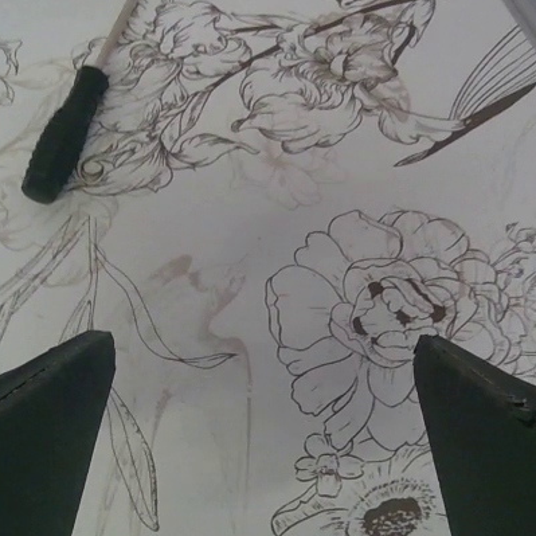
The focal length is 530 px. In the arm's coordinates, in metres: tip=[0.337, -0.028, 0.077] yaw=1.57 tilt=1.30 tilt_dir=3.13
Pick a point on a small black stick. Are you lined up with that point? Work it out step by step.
Small black stick: pixel (63, 129)
Where the gripper would land if lowered straight down: (251, 397)
Error right in the picture: about -0.088 m
Error up in the picture: about 0.118 m
Picture right, in the arm's axes = (cos(yaw), sin(yaw)) = (cos(1.57), sin(1.57)) = (0.001, 1.000)
Picture up, in the arm's axes = (-sin(yaw), cos(yaw)) = (-1.000, 0.001)
Move = error right * picture right + error up * picture up = -0.088 * (0.001, 1.000) + 0.118 * (-1.000, 0.001) = (-0.118, -0.088) m
Target = tip + move = (0.337, -0.028) + (-0.118, -0.088) = (0.219, -0.116) m
Length of the move = sqrt((-0.118)^2 + (-0.088)^2) = 0.147 m
Lined up (within 0.02 m)? 0.147 >= 0.02, so no
